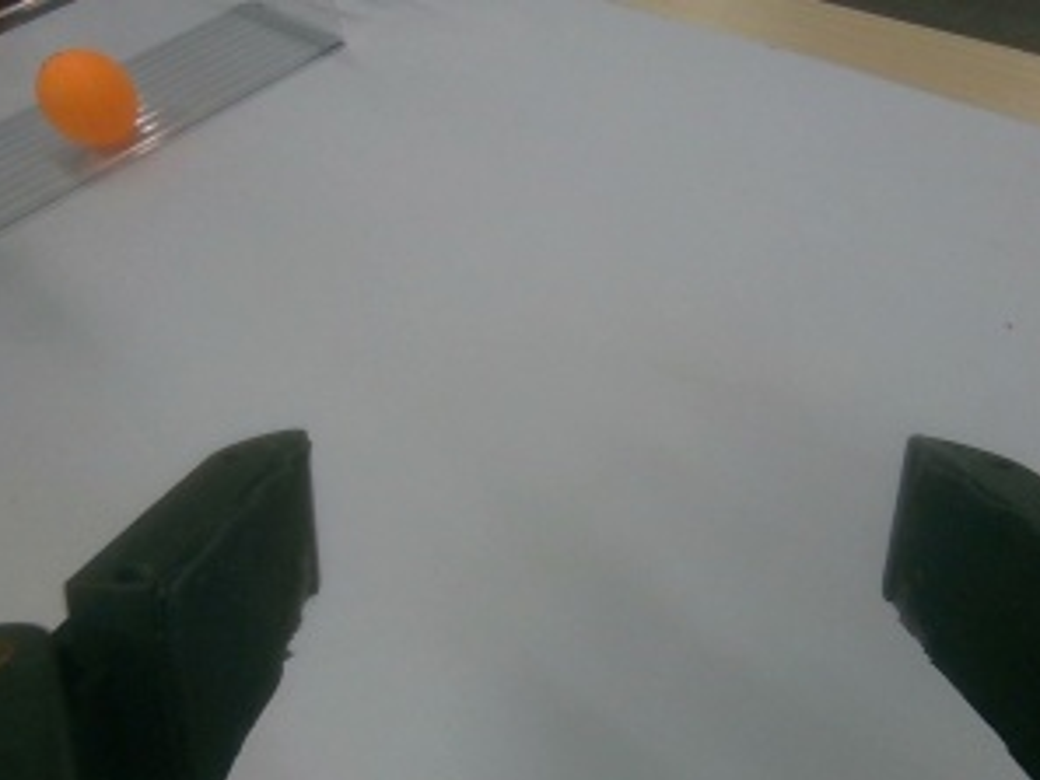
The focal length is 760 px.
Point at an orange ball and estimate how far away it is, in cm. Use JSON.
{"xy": [85, 89], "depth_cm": 32.9}
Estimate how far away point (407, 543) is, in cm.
21.4
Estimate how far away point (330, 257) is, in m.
0.294
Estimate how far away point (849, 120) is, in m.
0.318
